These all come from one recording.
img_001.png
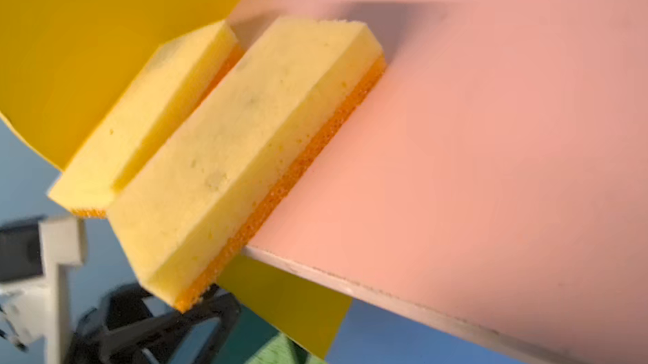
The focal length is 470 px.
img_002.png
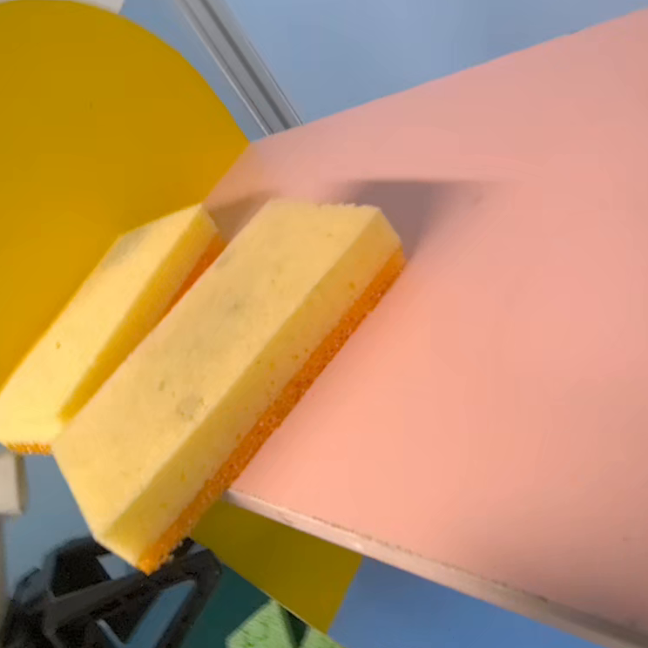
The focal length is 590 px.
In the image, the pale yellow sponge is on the left.
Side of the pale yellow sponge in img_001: left.
